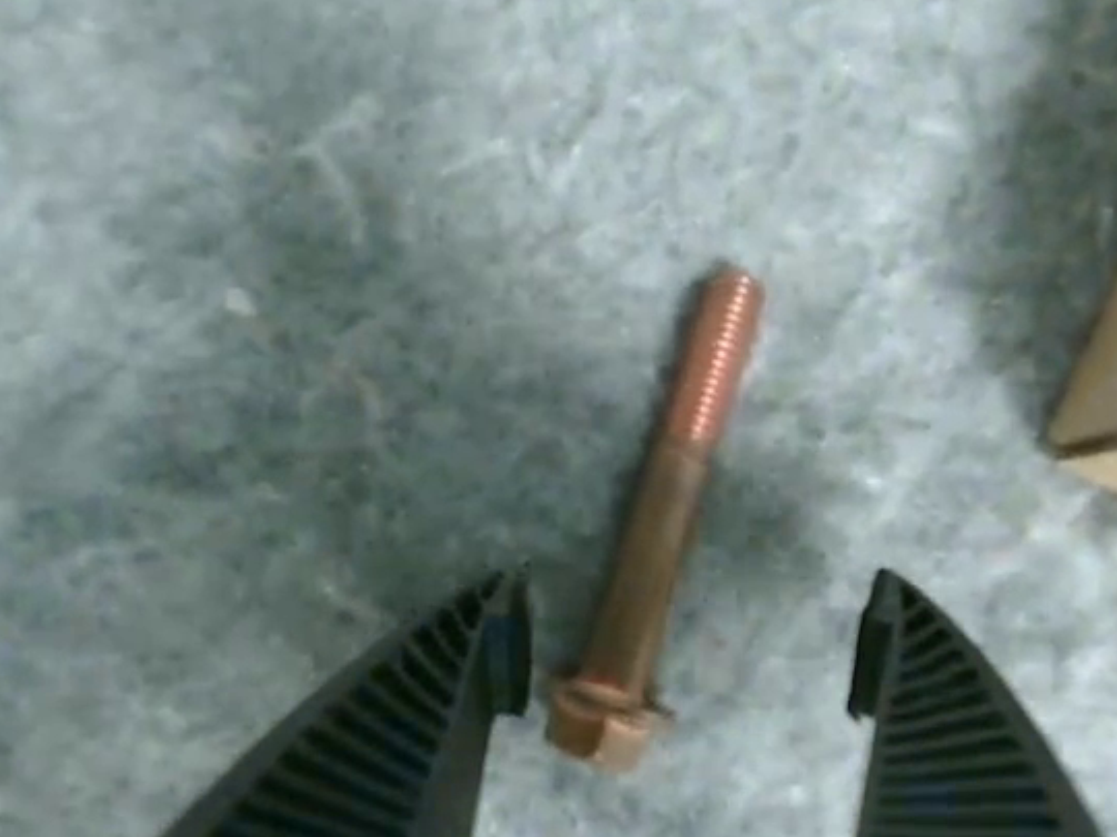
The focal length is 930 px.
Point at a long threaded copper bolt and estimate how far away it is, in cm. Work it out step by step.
Pixel: (650, 554)
Edge pixels: (589, 759), (759, 284)
Size in the image = sqrt((759 - 589)^2 + (759 - 284)^2) = 505 px
Physical size ≈ 7.3 cm
Distance from the camera = focal length * physical size / size in the image = 930 * 7.3 / 505 = 13.4 cm
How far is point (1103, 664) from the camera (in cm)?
13.6
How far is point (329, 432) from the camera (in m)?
0.144
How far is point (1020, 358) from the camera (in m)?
0.143
